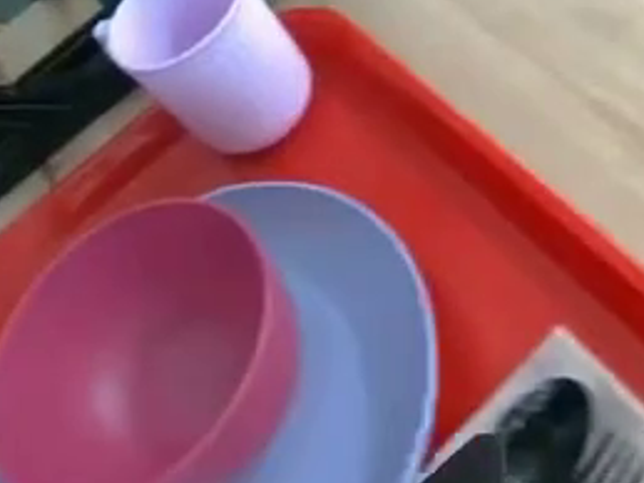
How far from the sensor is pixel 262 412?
352 mm

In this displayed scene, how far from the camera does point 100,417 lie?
0.428m

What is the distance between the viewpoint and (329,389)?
0.409m

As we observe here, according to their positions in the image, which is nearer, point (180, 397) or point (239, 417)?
point (239, 417)

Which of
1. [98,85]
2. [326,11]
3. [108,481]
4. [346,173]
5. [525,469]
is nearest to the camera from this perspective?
[525,469]

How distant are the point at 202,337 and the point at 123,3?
20.8 cm

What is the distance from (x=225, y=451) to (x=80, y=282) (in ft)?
0.461

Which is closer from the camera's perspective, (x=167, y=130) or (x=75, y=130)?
(x=167, y=130)

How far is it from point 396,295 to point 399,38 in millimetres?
215

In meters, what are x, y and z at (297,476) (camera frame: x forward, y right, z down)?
(0.389, -0.011, 0.113)

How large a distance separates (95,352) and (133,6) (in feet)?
0.681

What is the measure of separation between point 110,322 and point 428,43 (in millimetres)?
256

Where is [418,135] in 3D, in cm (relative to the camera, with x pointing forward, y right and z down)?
(48.1, 5.9, -6.2)

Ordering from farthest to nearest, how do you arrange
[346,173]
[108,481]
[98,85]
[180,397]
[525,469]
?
[98,85] → [346,173] → [180,397] → [108,481] → [525,469]

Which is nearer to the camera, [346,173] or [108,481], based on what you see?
[108,481]

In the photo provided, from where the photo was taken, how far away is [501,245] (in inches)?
16.23

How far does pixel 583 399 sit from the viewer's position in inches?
12.82

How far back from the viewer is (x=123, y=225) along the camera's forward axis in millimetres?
426

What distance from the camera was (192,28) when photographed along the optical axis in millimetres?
525

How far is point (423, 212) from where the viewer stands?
45.0 centimetres

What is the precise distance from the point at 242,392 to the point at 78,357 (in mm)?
136

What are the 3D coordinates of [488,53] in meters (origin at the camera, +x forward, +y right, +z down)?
(0.495, 0.103, -0.115)

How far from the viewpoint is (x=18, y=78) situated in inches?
27.03
